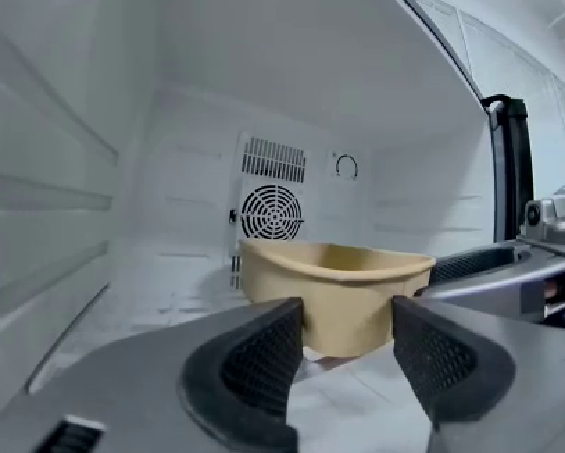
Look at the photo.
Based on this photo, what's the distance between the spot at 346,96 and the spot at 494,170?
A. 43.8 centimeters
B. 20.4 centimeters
B. 20.4 centimeters
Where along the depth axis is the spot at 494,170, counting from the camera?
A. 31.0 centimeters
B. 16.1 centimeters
B. 16.1 centimeters
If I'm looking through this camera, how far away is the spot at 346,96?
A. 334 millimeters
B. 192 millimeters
B. 192 millimeters
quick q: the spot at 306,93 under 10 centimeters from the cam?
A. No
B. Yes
A. No
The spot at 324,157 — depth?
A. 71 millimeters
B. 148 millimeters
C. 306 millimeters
C. 306 millimeters
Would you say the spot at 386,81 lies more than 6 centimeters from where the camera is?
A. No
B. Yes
B. Yes
